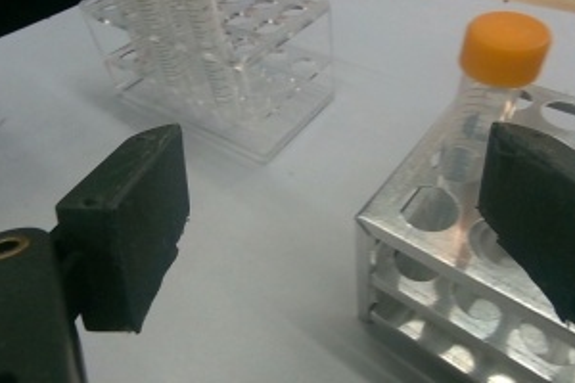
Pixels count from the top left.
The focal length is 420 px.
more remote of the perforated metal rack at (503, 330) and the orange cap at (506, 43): The perforated metal rack
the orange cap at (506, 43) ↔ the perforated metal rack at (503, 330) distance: 3.6 inches
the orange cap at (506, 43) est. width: 0.7 inches
